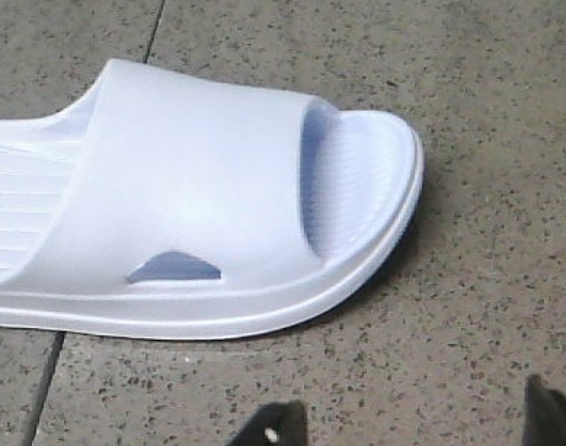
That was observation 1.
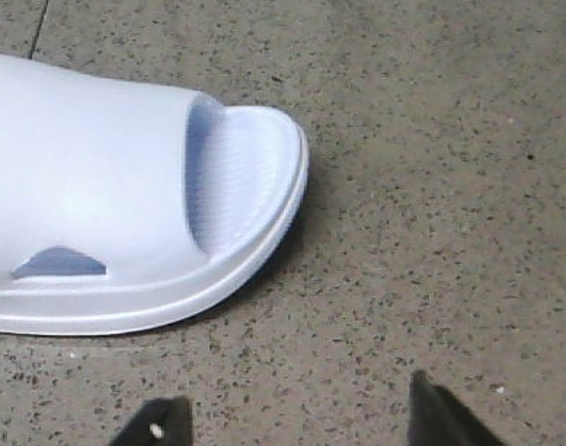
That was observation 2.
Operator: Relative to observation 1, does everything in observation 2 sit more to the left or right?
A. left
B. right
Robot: A
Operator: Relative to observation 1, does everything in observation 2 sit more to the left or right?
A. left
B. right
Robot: A
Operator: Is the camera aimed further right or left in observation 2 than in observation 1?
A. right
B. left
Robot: A
